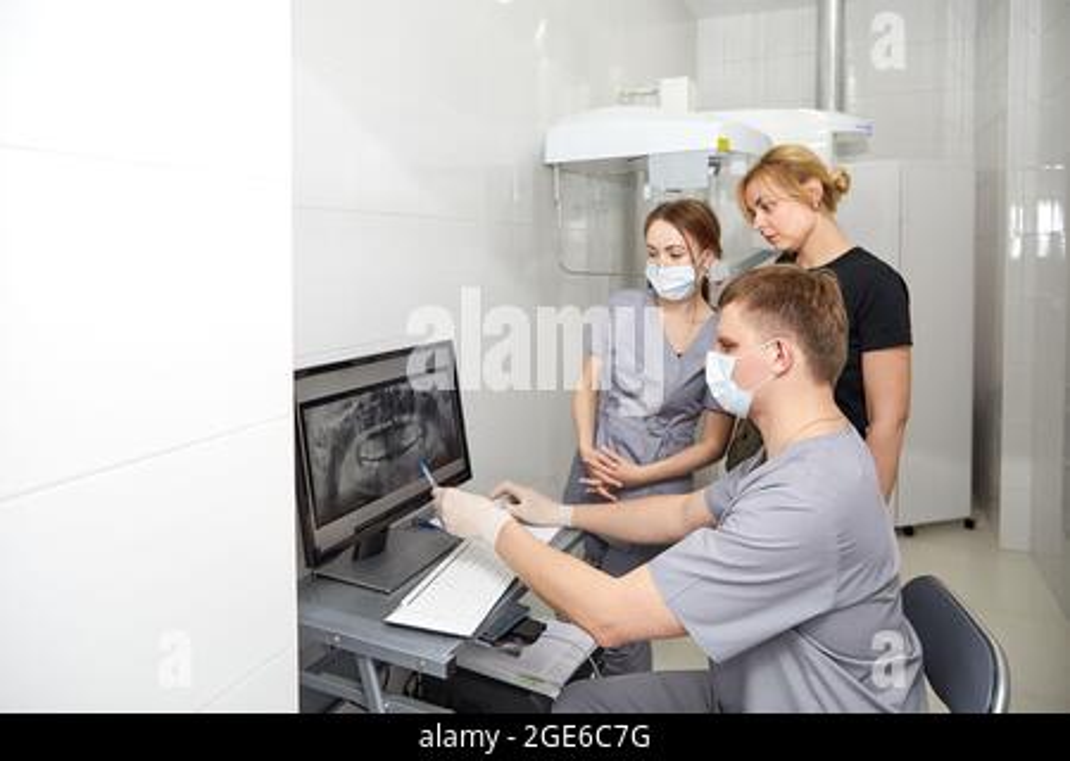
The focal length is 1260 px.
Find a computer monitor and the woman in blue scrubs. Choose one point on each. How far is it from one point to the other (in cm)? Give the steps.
Computer monitor: pixel (376, 460), depth ≈ 218.3 cm
Woman in blue scrubs: pixel (650, 391), depth ≈ 265.0 cm
Difference in the image plane ≈ 52.7 cm
Depth difference = 265.0 - 218.3 = 46.7 cm
Straight-line distance = √(difference in the image plane² + depth difference²) = √(52.7² + 46.7²) = 70.4 cm
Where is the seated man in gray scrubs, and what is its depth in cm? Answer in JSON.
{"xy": [740, 538], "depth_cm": 179.7}
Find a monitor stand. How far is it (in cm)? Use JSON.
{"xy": [388, 557], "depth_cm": 226.1}
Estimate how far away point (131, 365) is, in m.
1.549
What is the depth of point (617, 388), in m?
2.700
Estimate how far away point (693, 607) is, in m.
1.806
